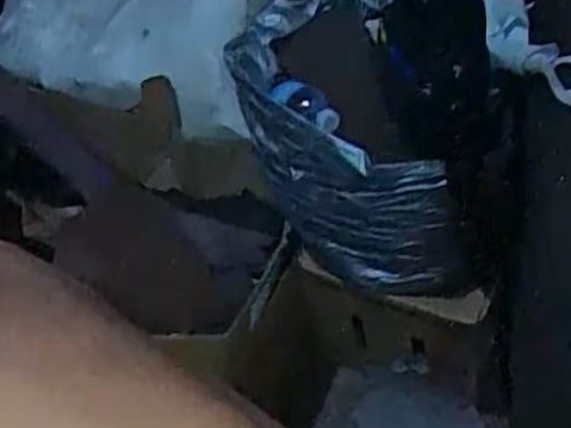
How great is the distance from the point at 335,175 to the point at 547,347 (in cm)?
47.3

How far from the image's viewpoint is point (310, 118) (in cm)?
104.9

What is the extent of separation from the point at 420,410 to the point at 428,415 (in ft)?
0.056

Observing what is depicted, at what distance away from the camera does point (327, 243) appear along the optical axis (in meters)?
1.238

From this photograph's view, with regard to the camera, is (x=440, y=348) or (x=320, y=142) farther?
(x=440, y=348)

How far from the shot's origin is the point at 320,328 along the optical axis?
137.2 centimetres

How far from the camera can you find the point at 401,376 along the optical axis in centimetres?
135.0

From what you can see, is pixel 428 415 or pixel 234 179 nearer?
pixel 428 415

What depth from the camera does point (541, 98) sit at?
3.504ft

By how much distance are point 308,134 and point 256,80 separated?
169 millimetres

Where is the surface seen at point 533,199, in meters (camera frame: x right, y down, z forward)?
(0.375, -0.022, 1.114)

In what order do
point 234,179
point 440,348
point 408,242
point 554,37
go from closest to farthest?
point 554,37
point 408,242
point 440,348
point 234,179

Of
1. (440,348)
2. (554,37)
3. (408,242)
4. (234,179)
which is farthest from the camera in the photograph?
(234,179)

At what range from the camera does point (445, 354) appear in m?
1.296

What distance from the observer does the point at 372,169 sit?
42.43 inches

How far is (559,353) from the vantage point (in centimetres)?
123.1

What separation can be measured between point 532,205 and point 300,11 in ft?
1.677

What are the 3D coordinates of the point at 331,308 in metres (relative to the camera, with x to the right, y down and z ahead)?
(0.083, 0.169, 1.336)

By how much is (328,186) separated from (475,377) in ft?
1.477

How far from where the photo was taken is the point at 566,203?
1.109 m

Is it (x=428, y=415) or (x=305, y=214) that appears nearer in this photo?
(x=305, y=214)

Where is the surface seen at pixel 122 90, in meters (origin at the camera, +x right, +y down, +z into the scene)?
(-0.328, -0.249, 1.508)

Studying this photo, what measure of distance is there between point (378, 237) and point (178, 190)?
53.8 centimetres
